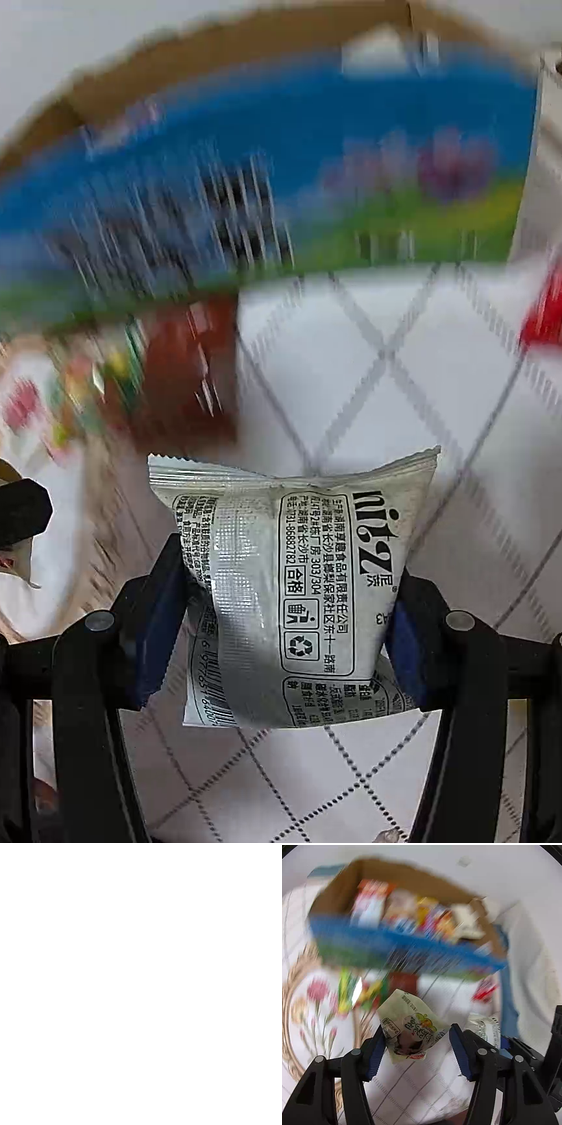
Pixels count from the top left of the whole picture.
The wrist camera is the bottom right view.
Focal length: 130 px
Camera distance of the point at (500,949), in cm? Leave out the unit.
23.5
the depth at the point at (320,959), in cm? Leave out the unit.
18.3
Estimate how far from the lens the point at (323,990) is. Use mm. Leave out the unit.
184
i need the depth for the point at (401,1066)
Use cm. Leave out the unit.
21.3
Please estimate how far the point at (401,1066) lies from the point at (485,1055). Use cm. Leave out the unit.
19.9
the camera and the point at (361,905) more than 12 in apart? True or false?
False
